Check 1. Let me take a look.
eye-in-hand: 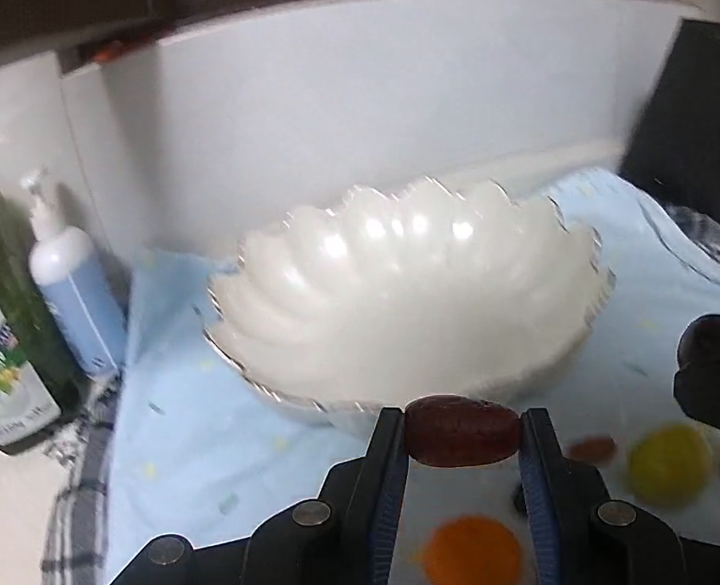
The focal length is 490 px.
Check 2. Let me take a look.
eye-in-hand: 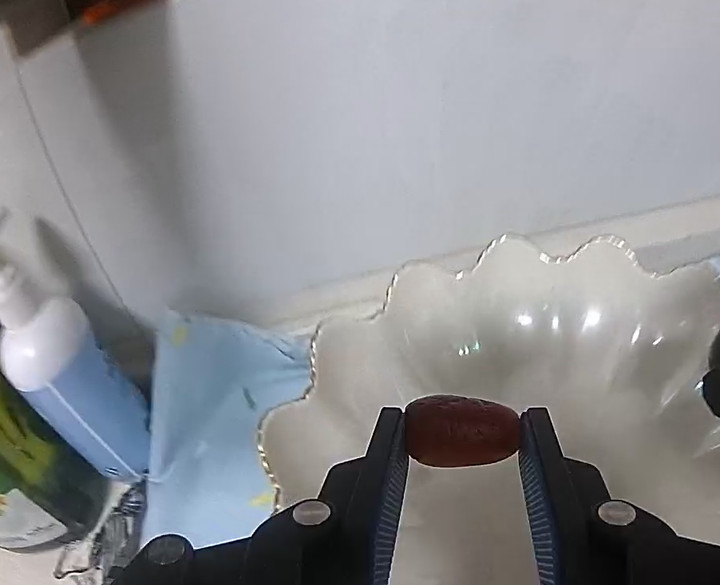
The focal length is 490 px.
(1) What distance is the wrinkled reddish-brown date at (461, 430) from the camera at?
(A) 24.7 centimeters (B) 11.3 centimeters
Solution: B
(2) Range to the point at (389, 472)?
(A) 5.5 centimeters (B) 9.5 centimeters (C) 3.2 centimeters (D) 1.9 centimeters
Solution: B
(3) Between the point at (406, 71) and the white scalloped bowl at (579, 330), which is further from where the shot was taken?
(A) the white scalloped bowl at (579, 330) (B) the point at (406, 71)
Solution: A
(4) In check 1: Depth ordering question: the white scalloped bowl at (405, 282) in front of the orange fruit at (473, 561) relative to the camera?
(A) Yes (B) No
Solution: B
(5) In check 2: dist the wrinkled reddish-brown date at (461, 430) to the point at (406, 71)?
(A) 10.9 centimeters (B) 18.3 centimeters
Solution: B
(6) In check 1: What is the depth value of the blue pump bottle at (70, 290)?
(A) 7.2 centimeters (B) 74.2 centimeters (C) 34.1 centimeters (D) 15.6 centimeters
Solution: C
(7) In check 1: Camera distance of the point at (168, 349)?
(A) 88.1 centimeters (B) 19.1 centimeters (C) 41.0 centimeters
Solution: C
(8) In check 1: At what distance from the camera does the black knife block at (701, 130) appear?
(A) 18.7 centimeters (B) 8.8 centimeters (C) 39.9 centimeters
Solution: C
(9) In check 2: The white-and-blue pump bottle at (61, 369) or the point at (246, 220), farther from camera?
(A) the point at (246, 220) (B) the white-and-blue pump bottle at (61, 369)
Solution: A
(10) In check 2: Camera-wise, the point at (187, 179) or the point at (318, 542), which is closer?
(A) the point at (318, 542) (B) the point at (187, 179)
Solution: A
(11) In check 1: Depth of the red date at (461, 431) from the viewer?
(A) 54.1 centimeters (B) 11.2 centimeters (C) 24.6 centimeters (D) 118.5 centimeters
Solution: B
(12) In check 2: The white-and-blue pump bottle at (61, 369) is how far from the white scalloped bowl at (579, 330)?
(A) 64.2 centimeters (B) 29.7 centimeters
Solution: B
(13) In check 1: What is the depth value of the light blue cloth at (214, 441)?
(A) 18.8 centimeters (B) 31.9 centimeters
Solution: B
